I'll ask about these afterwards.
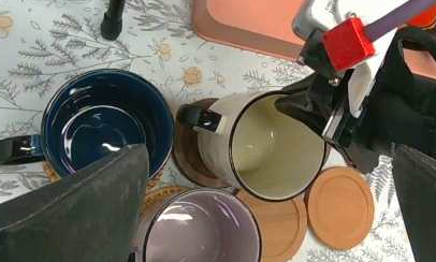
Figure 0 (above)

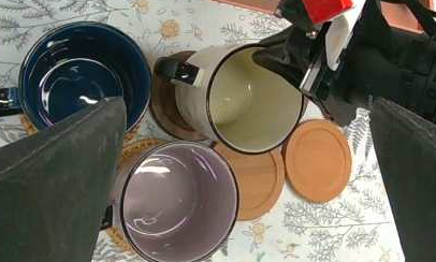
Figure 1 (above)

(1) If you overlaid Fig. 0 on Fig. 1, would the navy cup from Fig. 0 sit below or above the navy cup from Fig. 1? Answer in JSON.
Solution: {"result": "below"}
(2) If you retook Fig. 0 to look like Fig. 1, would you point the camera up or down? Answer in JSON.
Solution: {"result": "down"}
